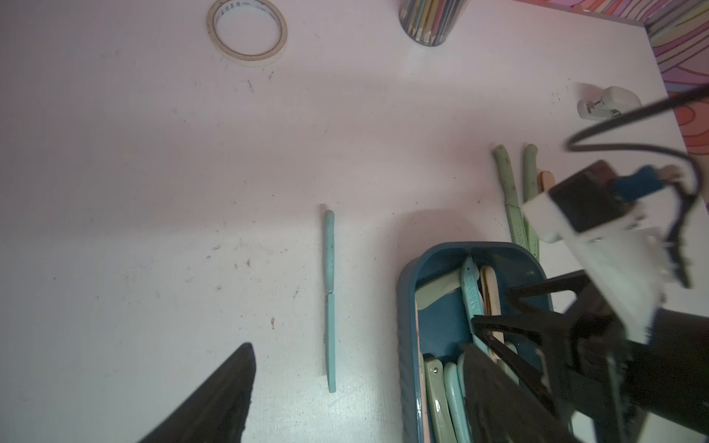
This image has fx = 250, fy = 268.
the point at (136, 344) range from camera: 22 cm
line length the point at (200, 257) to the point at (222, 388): 21 cm
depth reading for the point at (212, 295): 24 cm
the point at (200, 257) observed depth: 25 cm
